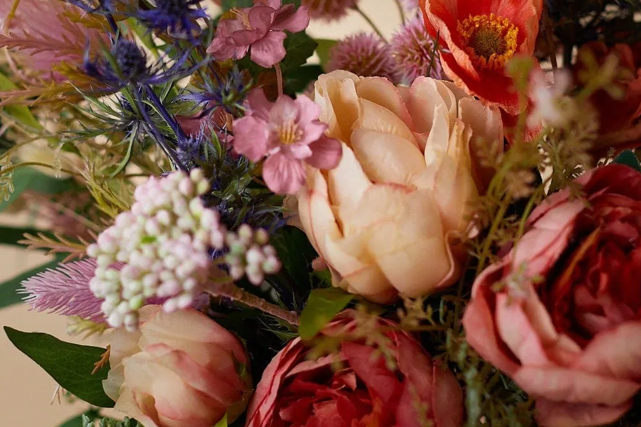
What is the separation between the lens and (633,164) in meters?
0.40

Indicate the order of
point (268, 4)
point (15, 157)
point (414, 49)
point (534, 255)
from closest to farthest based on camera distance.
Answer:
point (534, 255) → point (268, 4) → point (414, 49) → point (15, 157)

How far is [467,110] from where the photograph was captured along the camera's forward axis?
0.35m

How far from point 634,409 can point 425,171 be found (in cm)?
12

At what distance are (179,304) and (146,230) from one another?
3 cm

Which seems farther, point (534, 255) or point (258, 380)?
point (258, 380)

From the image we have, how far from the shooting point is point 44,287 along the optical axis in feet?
1.23

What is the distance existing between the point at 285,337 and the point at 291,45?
139mm

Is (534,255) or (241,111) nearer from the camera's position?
(534,255)

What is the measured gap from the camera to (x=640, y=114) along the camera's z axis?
1.34ft

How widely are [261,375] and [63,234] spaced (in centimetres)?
23

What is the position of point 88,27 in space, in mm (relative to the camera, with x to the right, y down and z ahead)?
(-94, -76, 369)

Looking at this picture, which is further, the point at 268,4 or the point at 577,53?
the point at 577,53

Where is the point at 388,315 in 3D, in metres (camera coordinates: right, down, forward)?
(0.03, 0.04, 0.38)

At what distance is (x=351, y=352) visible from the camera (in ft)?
1.10

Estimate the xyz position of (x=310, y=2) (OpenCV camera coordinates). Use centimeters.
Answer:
(-1, -12, 51)

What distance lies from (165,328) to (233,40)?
11 cm

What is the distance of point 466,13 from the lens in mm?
381

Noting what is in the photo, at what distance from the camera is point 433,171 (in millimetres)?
325

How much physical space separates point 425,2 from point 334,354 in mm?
147

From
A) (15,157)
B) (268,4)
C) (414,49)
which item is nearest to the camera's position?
(268,4)

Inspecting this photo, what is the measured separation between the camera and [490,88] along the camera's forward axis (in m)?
0.36

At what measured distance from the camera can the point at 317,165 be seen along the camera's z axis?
1.07 ft
